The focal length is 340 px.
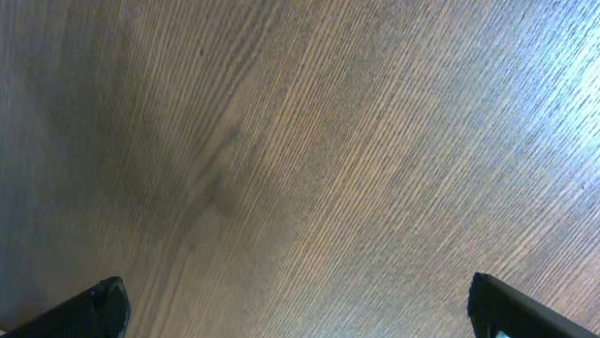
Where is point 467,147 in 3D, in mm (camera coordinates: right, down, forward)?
(93, -12, 188)

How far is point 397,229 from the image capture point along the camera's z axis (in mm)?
209

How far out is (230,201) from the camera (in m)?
0.226

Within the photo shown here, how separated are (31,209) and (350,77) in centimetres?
27.2

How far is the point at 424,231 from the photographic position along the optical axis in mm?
206

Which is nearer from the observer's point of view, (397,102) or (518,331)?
(518,331)

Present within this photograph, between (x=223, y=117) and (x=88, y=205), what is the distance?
13.6 cm

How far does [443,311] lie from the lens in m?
0.218

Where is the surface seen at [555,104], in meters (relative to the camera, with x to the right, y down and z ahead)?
(0.131, -0.033, 0.175)

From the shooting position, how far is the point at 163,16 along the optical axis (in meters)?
0.200

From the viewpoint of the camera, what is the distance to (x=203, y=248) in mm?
241

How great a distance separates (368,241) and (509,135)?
0.100m

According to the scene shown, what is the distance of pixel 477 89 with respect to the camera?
0.179 m

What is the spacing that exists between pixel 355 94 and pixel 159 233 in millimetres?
171

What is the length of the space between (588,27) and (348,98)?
11.7 centimetres

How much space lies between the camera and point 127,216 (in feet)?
0.810

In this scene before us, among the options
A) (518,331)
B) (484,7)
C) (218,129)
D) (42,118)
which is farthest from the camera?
(42,118)

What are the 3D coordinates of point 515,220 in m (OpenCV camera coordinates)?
(0.124, 0.030, 0.194)

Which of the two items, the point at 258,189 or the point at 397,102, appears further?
the point at 258,189

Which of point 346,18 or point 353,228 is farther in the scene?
point 353,228

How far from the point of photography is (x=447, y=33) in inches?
6.88

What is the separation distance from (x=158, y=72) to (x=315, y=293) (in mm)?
180

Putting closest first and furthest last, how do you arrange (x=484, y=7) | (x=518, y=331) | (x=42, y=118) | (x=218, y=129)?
(x=518, y=331) → (x=484, y=7) → (x=218, y=129) → (x=42, y=118)
